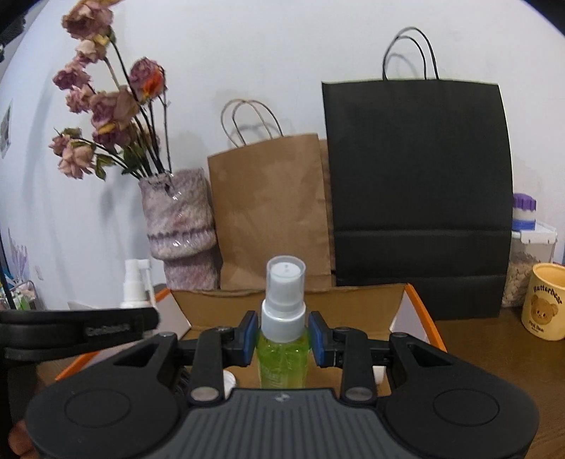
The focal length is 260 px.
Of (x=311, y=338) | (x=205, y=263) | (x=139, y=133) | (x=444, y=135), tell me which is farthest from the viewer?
(x=205, y=263)

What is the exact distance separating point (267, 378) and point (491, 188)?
33.5cm

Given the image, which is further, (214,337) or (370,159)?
(370,159)

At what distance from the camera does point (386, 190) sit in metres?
0.30

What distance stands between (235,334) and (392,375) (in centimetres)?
6.3

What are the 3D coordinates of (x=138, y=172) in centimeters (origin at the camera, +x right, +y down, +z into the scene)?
(-28.3, -16.2, 43.9)

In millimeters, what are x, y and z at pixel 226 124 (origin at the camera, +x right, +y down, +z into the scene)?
(-108, -249, 448)

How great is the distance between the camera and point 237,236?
1.467 ft

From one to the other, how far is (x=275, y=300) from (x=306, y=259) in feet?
0.96

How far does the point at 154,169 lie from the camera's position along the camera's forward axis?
0.43m

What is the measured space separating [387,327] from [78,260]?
3.348 feet

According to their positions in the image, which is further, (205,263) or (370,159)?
(205,263)

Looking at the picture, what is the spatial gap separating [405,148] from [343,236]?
0.458ft

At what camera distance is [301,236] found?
1.305 ft

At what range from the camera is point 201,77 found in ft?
1.40

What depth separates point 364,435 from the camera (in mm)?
42

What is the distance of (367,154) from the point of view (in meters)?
0.30

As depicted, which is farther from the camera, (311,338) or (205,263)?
(205,263)

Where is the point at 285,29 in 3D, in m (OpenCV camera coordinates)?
(0.004, -0.414, 0.350)

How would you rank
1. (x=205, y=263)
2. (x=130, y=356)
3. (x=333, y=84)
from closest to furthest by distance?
(x=130, y=356)
(x=333, y=84)
(x=205, y=263)

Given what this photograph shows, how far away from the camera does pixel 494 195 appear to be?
24.9 cm

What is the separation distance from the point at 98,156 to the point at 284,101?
1.170ft

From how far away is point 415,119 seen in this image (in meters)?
0.26
